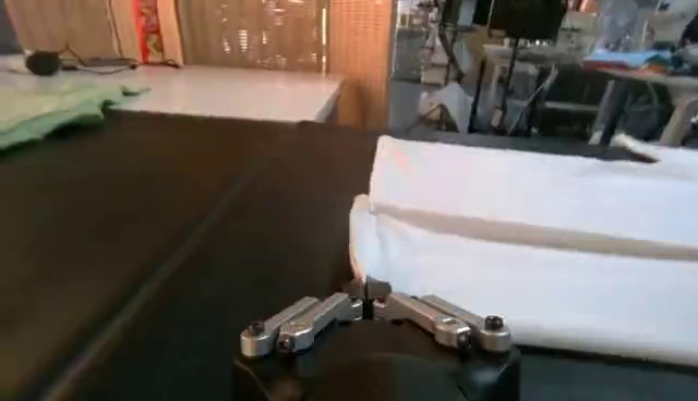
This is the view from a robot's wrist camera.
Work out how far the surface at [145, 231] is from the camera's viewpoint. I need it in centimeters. 28.5 centimeters
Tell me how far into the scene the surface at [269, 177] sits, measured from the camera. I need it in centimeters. 38.5 centimeters
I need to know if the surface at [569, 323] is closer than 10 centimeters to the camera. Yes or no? No
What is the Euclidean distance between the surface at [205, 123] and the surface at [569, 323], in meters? 0.526 meters
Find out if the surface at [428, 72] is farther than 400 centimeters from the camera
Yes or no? Yes
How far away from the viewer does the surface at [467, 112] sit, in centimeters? 331.4 centimeters
